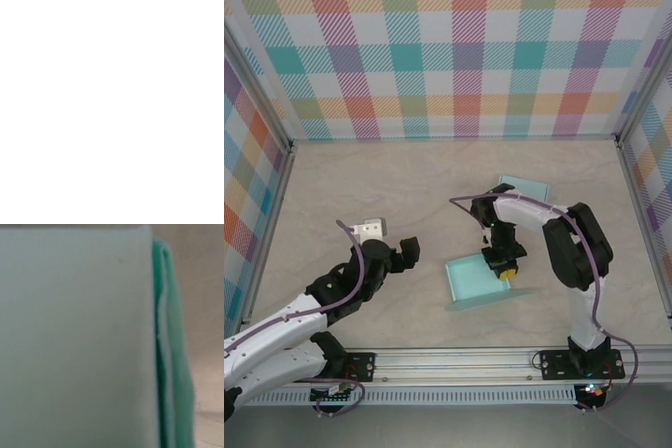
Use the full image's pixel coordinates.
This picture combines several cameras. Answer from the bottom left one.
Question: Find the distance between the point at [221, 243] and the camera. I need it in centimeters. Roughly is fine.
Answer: It's roughly 6 centimeters from the lens.

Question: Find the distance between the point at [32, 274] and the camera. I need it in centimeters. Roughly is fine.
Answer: It's roughly 6 centimeters from the lens.

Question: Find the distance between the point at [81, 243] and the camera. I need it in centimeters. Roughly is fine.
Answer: It's roughly 6 centimeters from the lens.

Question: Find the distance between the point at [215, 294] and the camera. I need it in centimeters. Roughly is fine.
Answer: It's roughly 7 centimeters from the lens.

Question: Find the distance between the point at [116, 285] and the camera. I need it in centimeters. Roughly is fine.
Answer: It's roughly 6 centimeters from the lens.

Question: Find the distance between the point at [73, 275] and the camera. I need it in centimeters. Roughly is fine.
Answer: It's roughly 6 centimeters from the lens.

